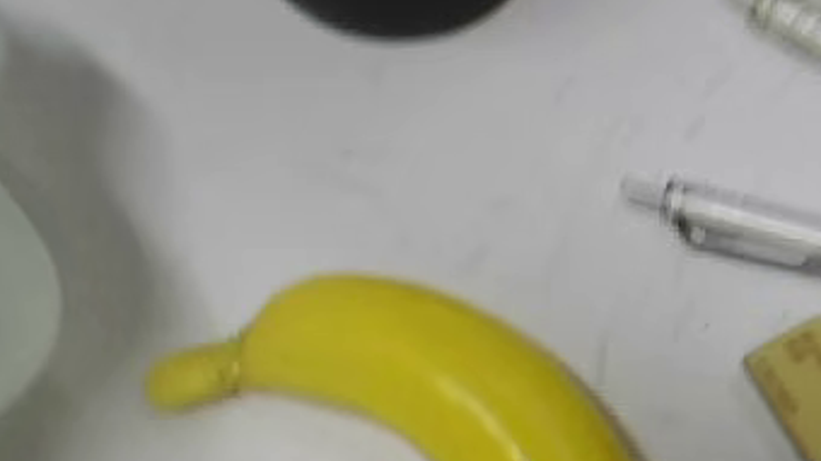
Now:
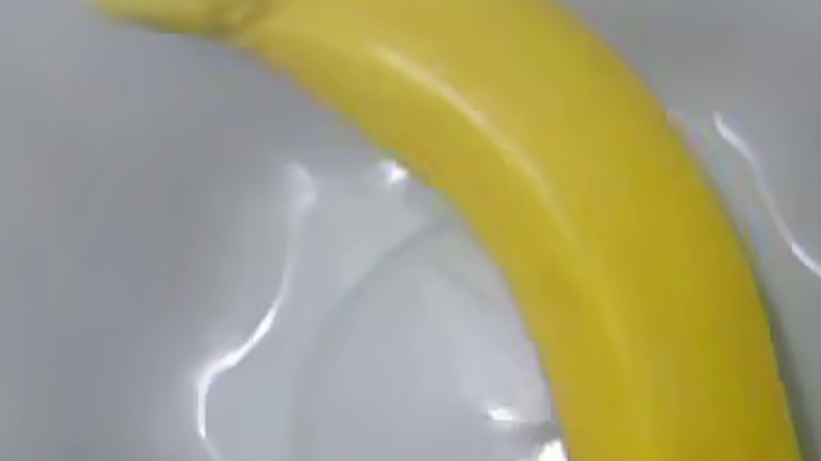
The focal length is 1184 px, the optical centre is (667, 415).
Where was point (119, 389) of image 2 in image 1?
out of view
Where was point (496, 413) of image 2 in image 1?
out of view
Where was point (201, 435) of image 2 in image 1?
out of view
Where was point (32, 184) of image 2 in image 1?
out of view
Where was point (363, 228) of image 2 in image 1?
out of view
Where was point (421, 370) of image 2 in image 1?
out of view
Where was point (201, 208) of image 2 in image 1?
out of view
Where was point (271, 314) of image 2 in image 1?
out of view
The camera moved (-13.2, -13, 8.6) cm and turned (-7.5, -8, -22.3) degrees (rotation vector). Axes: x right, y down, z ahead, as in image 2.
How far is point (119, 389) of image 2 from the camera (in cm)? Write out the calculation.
Match in image 1: out of view, so can't triangulate
Depth by eye ≈ 20.1 cm
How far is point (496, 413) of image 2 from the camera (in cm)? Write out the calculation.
Match in image 1: out of view, so can't triangulate
Depth by eye ≈ 20.8 cm
